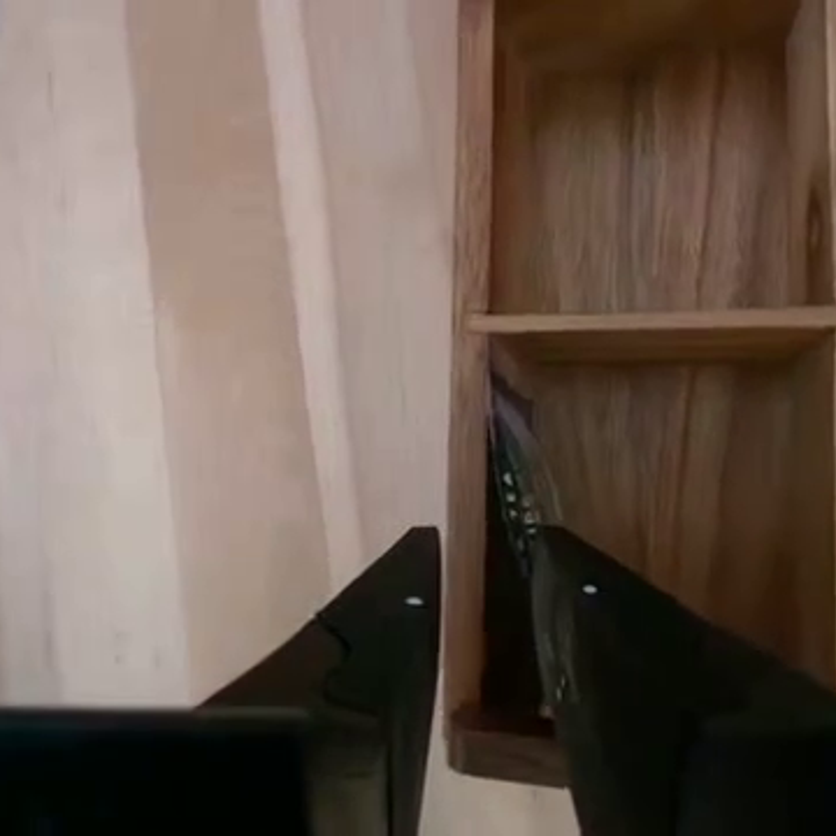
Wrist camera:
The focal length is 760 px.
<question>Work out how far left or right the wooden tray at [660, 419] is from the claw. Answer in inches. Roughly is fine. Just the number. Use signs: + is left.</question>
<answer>-2</answer>
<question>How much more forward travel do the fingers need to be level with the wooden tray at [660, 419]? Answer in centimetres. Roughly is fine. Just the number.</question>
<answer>7</answer>
